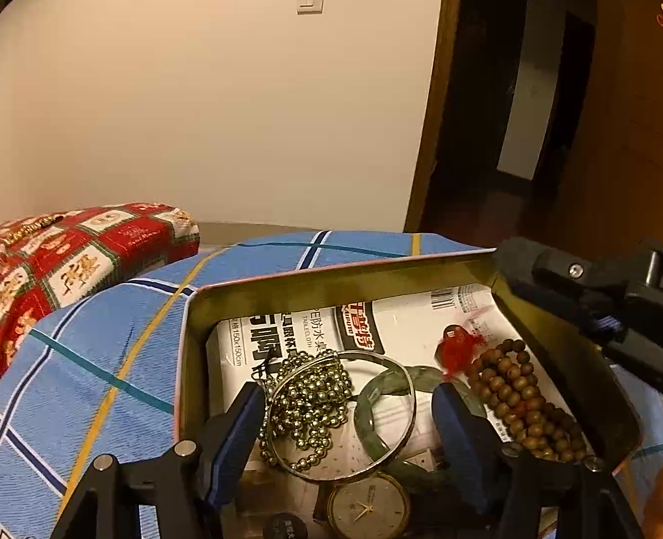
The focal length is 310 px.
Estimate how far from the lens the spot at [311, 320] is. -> 6.8 in
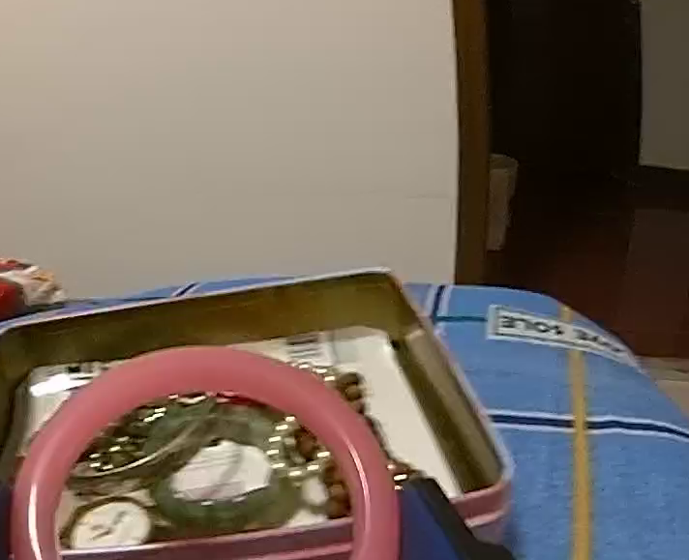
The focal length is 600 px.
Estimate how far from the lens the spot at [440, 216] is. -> 51.3 in
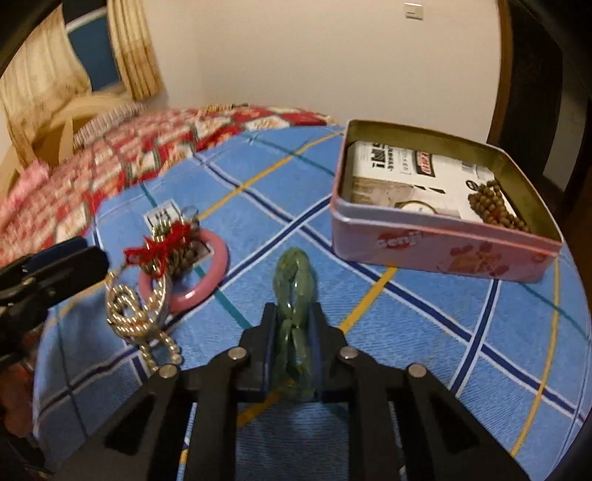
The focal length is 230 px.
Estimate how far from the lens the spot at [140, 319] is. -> 4.7 in
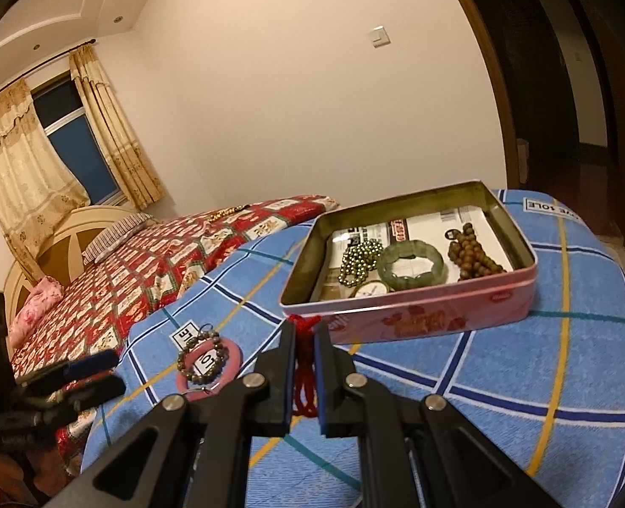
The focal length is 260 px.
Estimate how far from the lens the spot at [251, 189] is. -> 75.8 in
